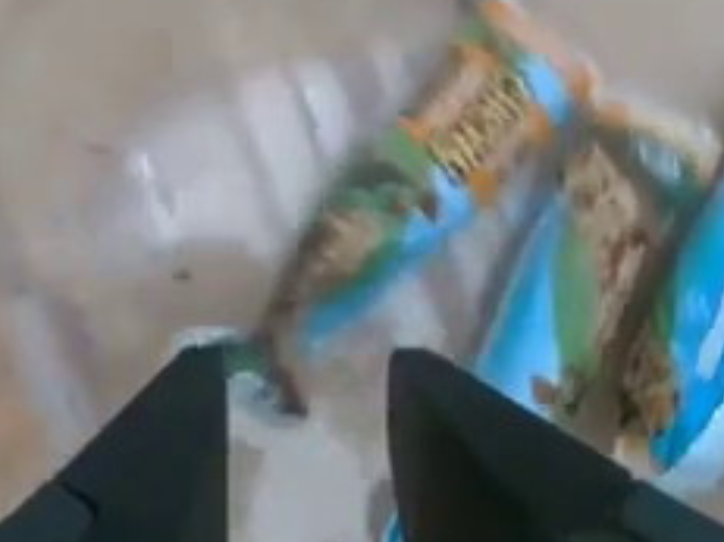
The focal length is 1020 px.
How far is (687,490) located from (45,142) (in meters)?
0.180

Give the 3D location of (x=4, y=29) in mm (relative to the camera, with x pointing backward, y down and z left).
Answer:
(-254, -64, 95)

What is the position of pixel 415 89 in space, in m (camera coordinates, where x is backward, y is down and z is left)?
(-0.271, -0.048, -0.013)

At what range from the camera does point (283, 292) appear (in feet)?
0.800

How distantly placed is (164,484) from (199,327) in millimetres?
188

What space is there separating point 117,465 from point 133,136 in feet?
0.641

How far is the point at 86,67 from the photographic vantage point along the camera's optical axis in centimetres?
25.8

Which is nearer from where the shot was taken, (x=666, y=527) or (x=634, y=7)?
(x=666, y=527)

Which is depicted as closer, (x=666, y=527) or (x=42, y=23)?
(x=666, y=527)

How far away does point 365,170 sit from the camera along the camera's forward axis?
0.818 ft

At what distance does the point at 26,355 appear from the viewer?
25.4 centimetres

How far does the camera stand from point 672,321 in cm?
25.5

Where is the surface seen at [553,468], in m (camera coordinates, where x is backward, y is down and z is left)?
(-0.081, 0.015, -0.014)

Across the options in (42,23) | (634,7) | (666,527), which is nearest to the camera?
(666,527)

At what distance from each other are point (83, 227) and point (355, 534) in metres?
0.106

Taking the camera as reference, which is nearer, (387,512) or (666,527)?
(666,527)

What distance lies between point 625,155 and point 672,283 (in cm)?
3.4

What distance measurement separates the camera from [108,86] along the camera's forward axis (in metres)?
0.259

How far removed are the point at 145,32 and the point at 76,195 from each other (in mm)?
47

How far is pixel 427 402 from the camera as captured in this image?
9.4 cm

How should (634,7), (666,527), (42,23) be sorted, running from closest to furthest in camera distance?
(666,527)
(42,23)
(634,7)

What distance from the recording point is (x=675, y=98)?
11.26 inches

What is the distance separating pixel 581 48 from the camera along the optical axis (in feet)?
0.925
